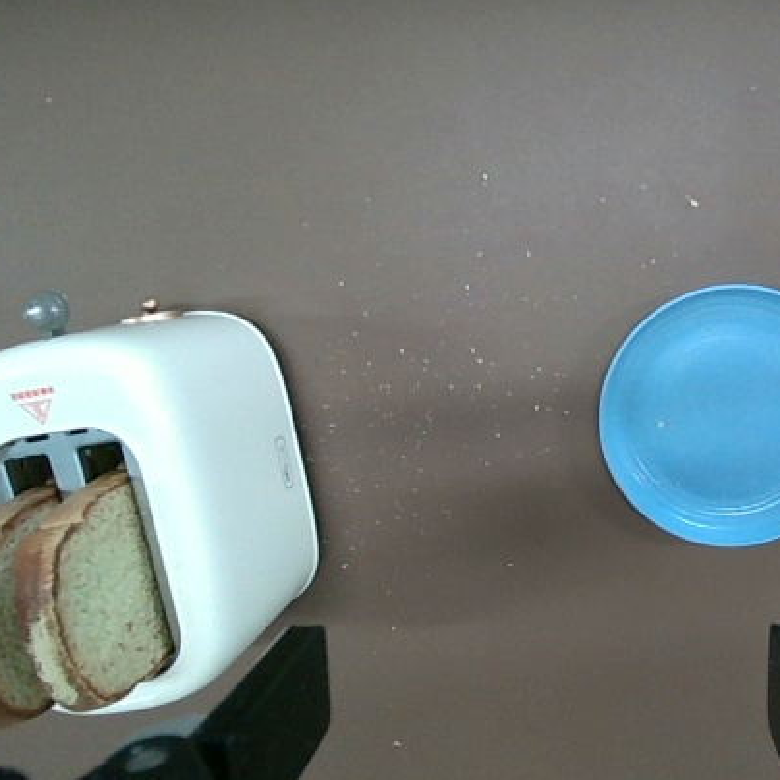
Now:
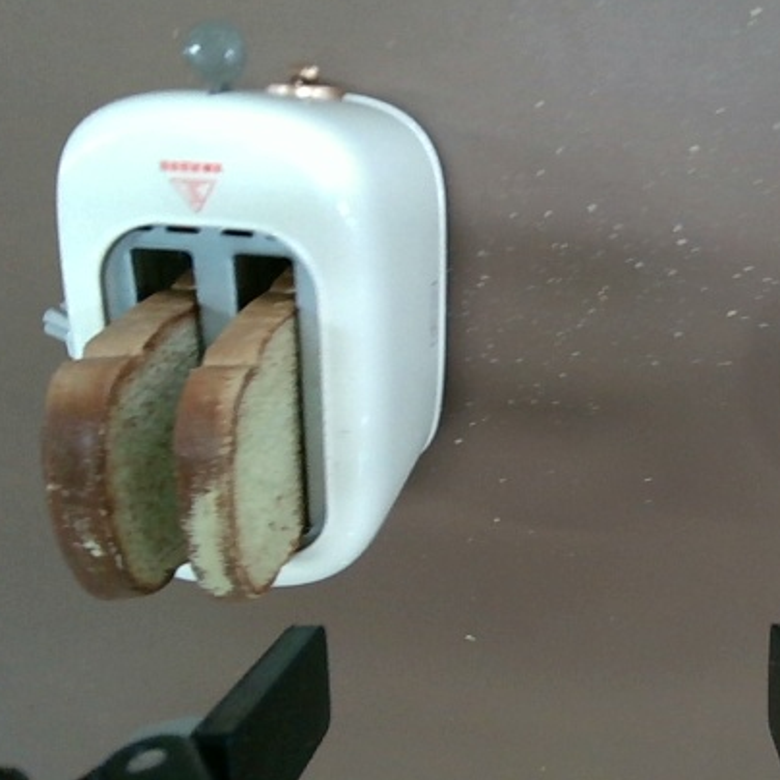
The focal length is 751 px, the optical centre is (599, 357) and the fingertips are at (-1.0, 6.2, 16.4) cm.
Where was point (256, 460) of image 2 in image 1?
[92, 594]
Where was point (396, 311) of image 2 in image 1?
[217, 464]
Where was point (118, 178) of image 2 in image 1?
out of view
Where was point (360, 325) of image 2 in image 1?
[176, 478]
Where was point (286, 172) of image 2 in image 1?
[100, 381]
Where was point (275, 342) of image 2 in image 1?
[104, 504]
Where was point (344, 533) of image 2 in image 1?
[202, 649]
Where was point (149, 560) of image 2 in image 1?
[22, 690]
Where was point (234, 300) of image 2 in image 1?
[84, 481]
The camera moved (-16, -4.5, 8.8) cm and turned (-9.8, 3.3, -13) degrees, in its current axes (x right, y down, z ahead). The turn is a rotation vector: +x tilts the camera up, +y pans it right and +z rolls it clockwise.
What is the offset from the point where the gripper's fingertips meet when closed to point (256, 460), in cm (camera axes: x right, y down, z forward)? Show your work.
Same point in image 1: (92, 594)
Lens distortion: small
Corrected for the turn = (92, 594) rotated by (9.8, -3.3, 13) degrees = (14, 342)
Parallax in x = 14 - 256 = -242 px
Pixels from centre = 14 - 599 = -585 px
Depth = (focal length * move right - pixels from centre * move ahead) / parallax = (751 * (-16) - (-585) * 8.8) / (-242) = (-12016 - (-5148)) / (-242) = -6868 / (-242) = 28.4 cm
Right of the camera = (x - centre x) * depth / focal length = (256 - 599) * 28.4 / 751 = -13.0 cm
Down from the camera = (y - centre y) * depth / focal length = (460 - 357) * 28.4 / 751 = 3.9 cm
Offset = (right, down, depth) - fingertips = (-13.0, 3.9, 28.4) - (-1.0, 6.2, 16.4) = (-12.0, -2.3, 12.0) cm
Between the fingers? no
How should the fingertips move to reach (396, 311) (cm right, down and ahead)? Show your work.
Same point in image 1: (217, 464)
Lens distortion: small
Corrected for the turn = (217, 464) rotated by (9.8, -3.3, 13) degrees = (161, 241)
Parallax in x = 161 - 396 = -235 px
Pixels from centre = 161 - 599 = -438 px
Depth = (focal length * move right - pixels from centre * move ahead) / parallax = (751 * (-16) - (-438) * 8.8) / (-235) = (-12016 - (-3854.4)) / (-235) = -8161.6 / (-235) = 34.7 cm
Right of the camera = (x - centre x) * depth / focal length = (396 - 599) * 34.7 / 751 = -9.4 cm
Down from the camera = (y - centre y) * depth / focal length = (311 - 357) * 34.7 / 751 = -2.1 cm
Offset = (right, down, depth) - fingertips = (-9.4, -2.1, 34.7) - (-1.0, 6.2, 16.4) = (-8.4, -8.3, 18.3) cm
Between the fingers? no
